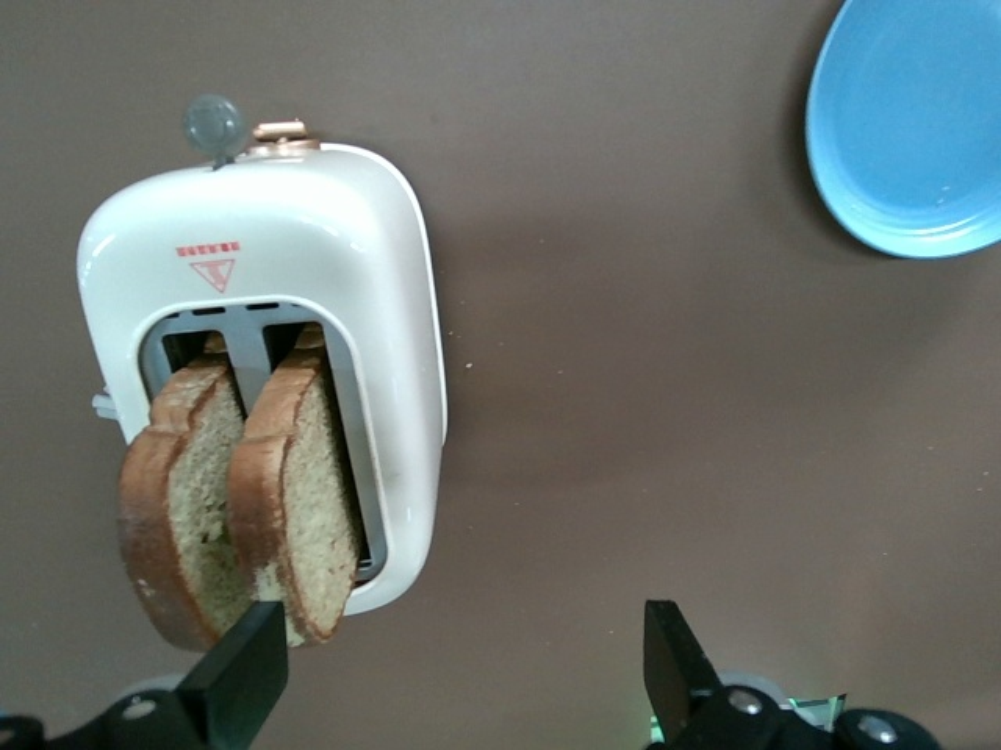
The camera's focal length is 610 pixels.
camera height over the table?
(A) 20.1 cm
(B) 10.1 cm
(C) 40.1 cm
(C) 40.1 cm
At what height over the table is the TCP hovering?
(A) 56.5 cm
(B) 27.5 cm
(B) 27.5 cm
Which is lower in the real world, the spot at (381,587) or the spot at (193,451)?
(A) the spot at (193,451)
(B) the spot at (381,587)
(B) the spot at (381,587)
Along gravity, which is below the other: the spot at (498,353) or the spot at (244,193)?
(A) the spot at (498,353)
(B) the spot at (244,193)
(A) the spot at (498,353)
